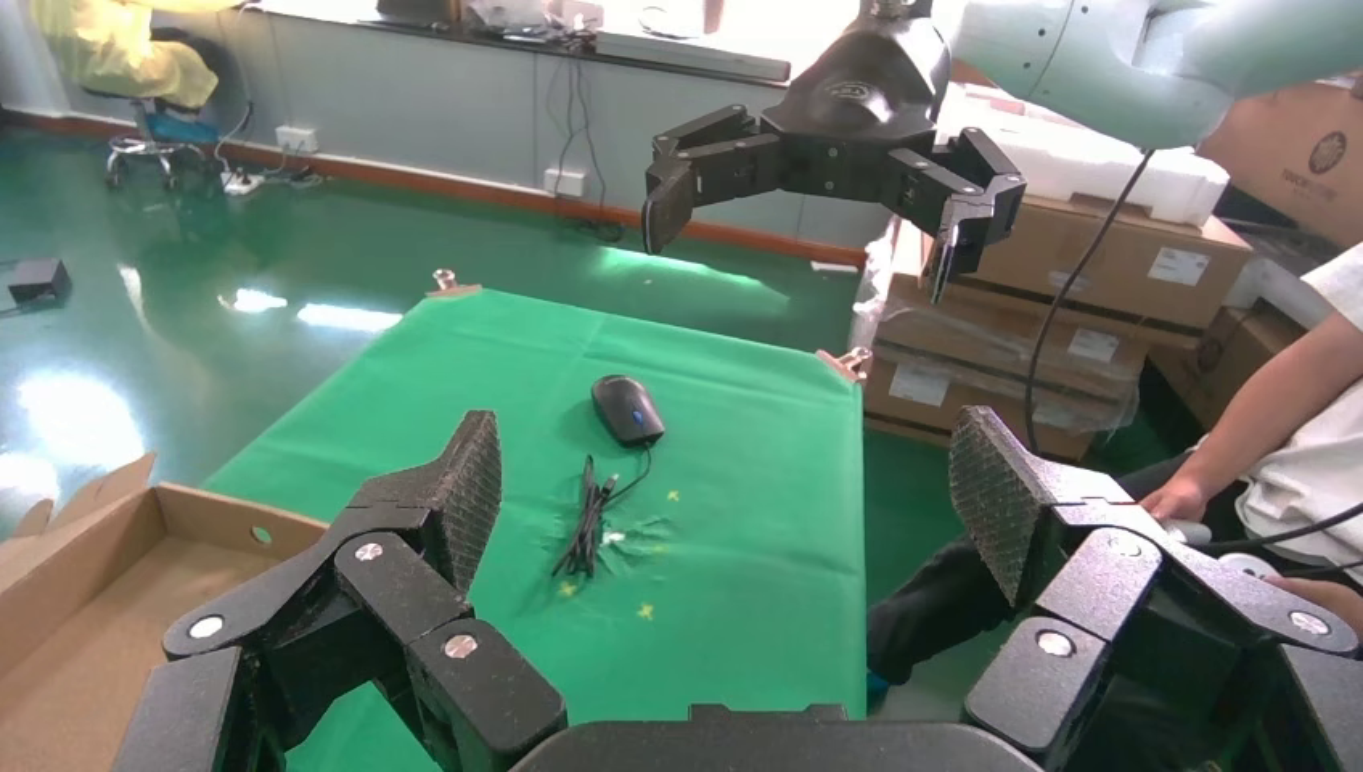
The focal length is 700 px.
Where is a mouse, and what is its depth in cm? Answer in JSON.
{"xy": [626, 406], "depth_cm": 74.4}
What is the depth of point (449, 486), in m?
0.126
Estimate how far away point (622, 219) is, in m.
3.013
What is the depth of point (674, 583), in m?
0.591
